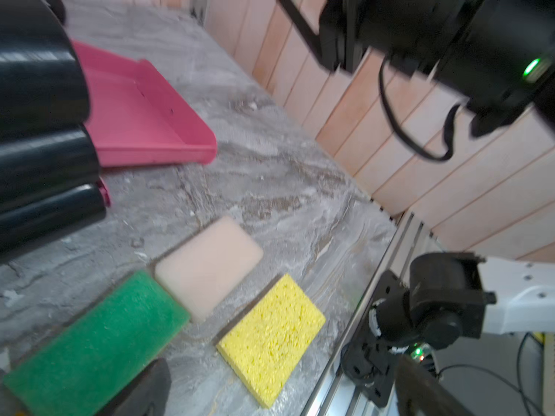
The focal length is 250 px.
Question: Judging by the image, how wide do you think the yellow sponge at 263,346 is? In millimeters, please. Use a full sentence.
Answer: The yellow sponge at 263,346 measures 75 mm across.

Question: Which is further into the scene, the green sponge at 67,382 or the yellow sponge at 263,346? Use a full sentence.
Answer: Of the green sponge at 67,382 and the yellow sponge at 263,346, the one with the larger depth is the yellow sponge.

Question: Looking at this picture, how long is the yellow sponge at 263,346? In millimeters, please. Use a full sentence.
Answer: The span of the yellow sponge at 263,346 along its longest direction is 118 mm.

